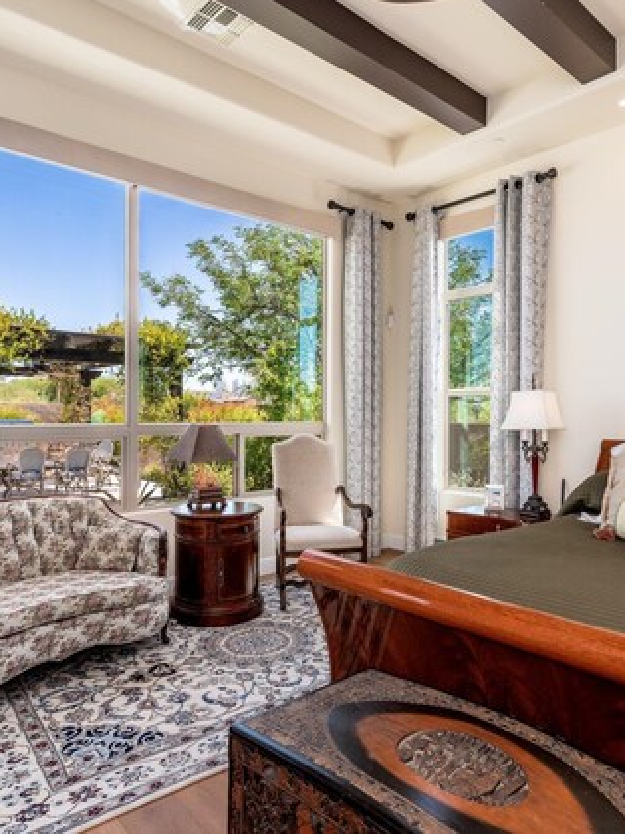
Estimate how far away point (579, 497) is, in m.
3.36
